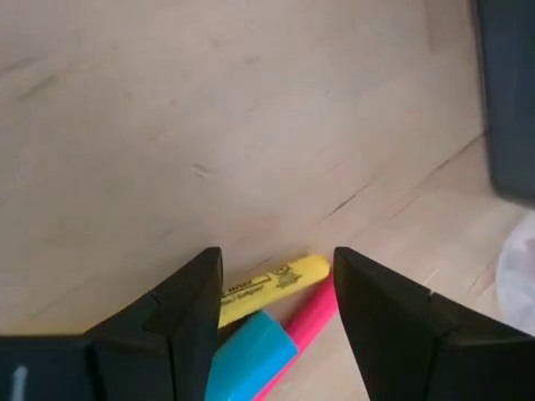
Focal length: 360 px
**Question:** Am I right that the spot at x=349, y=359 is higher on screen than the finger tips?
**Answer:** No.

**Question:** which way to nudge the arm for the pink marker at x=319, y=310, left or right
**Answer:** Right.

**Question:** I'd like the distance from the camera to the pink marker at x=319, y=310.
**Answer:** 12.5 cm.

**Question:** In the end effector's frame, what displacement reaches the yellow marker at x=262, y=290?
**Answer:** 0.5 cm to the left / 0.6 cm down / 0.4 cm back.

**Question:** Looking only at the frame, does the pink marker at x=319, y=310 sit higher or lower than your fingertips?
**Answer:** Lower.

